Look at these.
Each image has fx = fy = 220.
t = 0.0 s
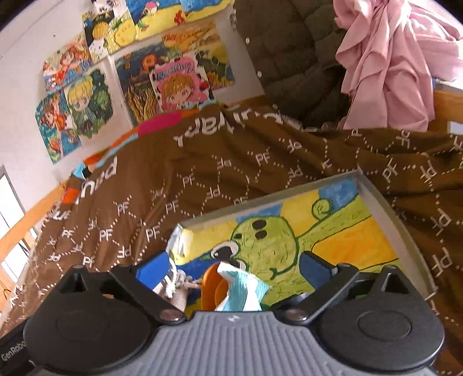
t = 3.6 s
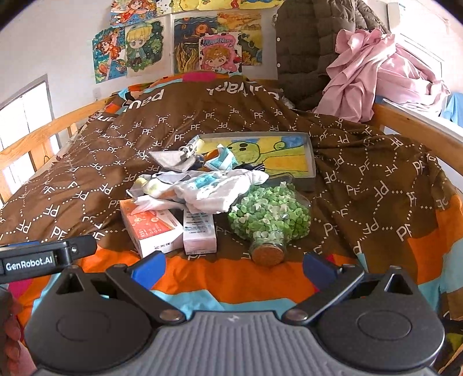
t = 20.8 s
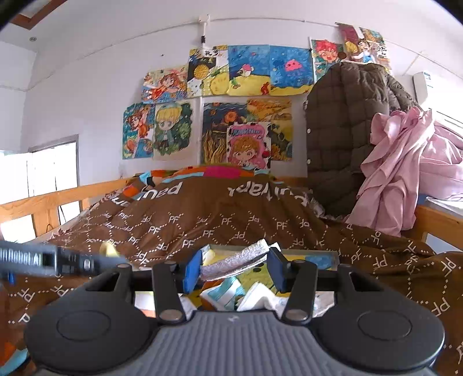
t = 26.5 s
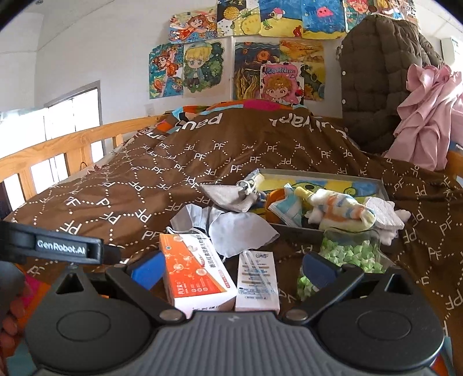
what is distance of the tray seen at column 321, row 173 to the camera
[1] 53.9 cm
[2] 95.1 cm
1
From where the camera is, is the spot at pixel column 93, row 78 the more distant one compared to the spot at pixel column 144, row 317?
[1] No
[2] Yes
2
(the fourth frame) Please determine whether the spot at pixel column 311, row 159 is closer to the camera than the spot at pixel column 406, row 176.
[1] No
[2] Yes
1
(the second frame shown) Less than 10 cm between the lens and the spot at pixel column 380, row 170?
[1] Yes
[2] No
2
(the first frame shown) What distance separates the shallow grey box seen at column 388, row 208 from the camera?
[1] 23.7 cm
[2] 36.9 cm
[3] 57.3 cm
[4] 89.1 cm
1
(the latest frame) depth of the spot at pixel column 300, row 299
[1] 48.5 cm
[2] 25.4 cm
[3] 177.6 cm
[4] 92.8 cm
2
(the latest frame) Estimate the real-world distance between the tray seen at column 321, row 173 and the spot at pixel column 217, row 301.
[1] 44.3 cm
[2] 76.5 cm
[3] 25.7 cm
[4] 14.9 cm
1
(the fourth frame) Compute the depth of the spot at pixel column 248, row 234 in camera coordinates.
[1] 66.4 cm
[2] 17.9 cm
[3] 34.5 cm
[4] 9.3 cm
3
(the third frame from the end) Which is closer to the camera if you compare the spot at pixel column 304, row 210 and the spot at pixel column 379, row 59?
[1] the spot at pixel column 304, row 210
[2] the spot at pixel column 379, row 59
1
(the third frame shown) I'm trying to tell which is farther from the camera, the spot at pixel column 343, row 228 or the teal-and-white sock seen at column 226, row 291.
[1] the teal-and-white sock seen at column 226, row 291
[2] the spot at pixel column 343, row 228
2
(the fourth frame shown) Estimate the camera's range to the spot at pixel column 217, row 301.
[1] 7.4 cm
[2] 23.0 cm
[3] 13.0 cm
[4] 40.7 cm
2
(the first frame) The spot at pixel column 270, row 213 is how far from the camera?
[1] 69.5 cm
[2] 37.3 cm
2
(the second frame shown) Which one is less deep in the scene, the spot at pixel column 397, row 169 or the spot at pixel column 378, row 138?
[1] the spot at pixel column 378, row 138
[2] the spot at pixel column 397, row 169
2
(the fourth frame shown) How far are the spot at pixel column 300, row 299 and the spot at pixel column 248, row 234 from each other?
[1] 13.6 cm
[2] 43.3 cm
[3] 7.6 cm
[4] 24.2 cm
1
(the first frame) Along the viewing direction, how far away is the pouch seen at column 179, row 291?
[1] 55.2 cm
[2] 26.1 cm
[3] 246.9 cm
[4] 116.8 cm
2
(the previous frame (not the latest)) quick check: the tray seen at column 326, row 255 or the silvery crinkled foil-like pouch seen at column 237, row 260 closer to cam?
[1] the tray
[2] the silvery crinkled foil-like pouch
2
